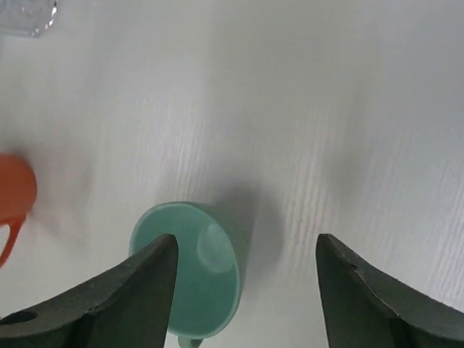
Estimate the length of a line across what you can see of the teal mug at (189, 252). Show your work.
Physical size ≈ 9.0 cm
Edges: (165, 203), (226, 326)
Apparent size = √((226 − 165)² + (326 − 203)²) = 137 px
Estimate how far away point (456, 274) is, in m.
0.264
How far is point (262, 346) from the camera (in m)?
0.321
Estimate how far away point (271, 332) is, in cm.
31.6
